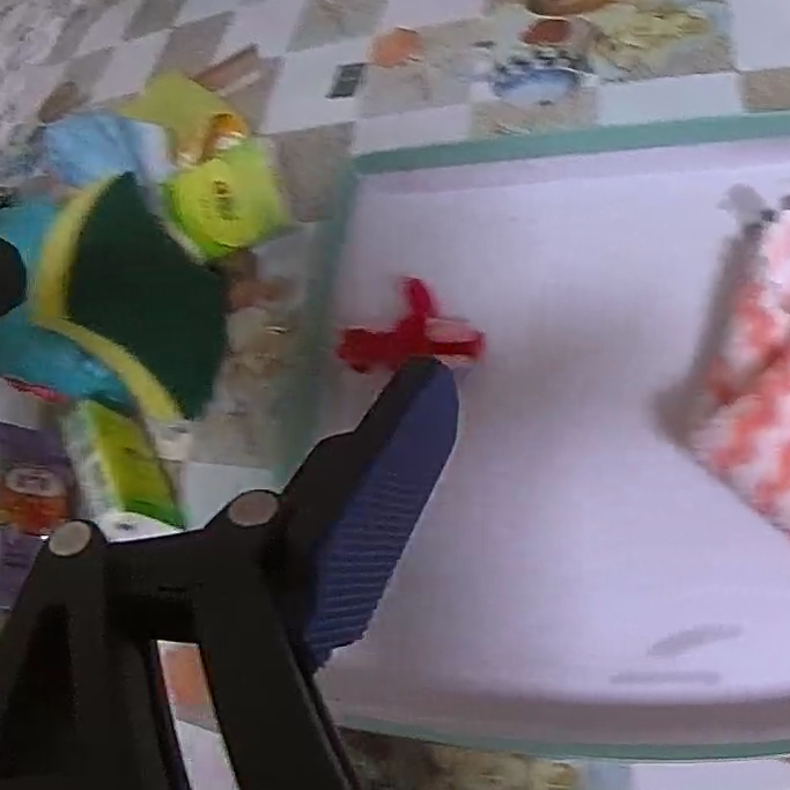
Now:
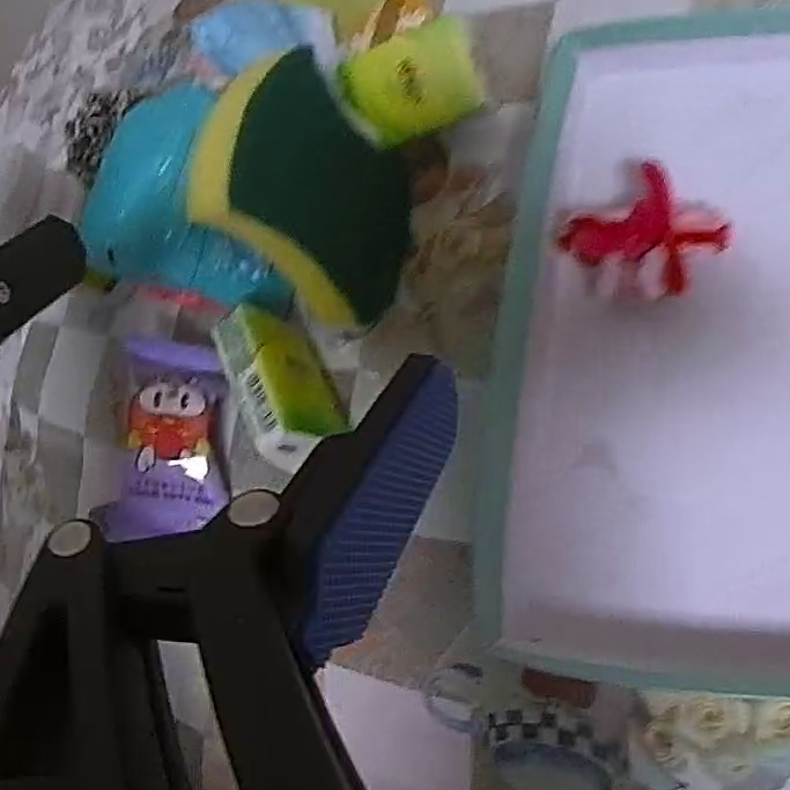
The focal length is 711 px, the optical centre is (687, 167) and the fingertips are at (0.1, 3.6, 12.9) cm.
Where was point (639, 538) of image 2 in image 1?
[412, 612]
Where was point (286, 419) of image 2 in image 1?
[123, 501]
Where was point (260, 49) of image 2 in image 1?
[100, 165]
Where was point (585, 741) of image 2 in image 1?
out of view
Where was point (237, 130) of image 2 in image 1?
[76, 244]
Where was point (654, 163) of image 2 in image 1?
[418, 280]
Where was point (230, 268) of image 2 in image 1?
[76, 367]
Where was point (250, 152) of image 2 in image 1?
[86, 265]
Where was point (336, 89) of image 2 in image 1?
[161, 207]
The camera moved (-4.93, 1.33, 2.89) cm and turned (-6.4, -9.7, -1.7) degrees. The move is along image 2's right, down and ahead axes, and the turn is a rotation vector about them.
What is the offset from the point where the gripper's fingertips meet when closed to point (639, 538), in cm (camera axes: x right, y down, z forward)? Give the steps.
In image 1: (412, 612)
Lens distortion: too large to triangulate
Depth ≈ 20.5 cm
Right of the camera ≈ -1.6 cm
Down from the camera ≈ 11.8 cm
From the fingertips = (right, down, depth) - fingertips = (-1.6, 11.8, 20.5) - (0.1, 3.6, 12.9) = (-1.7, 8.2, 7.6) cm
Is that point where the fingertips would close? no
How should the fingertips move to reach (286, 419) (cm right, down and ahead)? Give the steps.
In image 1: (123, 501)
Lens distortion: too large to triangulate
Depth ≈ 20.4 cm
Right of the camera ≈ -13.7 cm
Down from the camera ≈ 8.6 cm
From the fingertips = (right, down, depth) - fingertips = (-13.7, 8.6, 20.4) - (0.1, 3.6, 12.9) = (-13.8, 5.0, 7.5) cm
Is that point where the fingertips would close? no
